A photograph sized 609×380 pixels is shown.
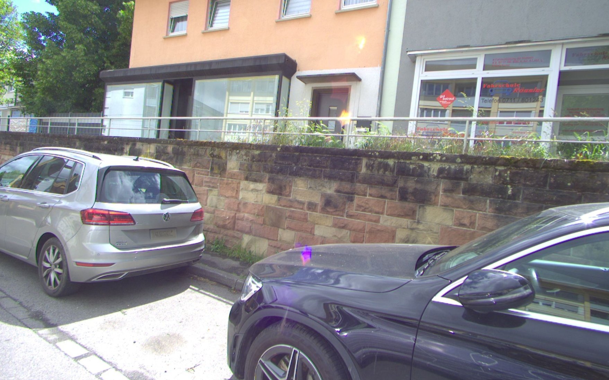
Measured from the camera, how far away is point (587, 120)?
344cm

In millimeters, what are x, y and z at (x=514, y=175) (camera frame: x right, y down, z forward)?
(2274, -151, 3655)

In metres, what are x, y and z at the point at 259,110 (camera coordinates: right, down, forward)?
(-1.32, -2.30, 10.29)

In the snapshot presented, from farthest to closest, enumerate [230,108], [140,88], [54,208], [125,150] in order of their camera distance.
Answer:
[140,88]
[230,108]
[125,150]
[54,208]

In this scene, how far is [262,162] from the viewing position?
5490 mm

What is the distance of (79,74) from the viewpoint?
1431 cm

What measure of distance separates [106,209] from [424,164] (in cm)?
363

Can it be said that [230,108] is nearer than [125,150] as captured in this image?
No

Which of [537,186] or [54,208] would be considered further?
[54,208]

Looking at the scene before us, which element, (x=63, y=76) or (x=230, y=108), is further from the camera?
(x=63, y=76)

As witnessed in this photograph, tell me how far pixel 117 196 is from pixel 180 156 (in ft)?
9.51

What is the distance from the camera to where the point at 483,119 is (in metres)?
3.97

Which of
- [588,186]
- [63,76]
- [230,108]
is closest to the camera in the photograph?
[588,186]

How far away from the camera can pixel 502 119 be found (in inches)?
152

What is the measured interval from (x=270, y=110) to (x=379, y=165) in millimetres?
5938

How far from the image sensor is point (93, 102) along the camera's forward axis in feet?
53.5

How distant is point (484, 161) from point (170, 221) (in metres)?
3.71

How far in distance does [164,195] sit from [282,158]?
184 cm

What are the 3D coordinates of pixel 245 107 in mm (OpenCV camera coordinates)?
(-1851, -2520, 10909)

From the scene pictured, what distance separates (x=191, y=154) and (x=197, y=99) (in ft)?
18.2

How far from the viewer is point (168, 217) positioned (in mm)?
4069

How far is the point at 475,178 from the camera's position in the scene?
152 inches

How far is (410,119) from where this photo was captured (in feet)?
14.5
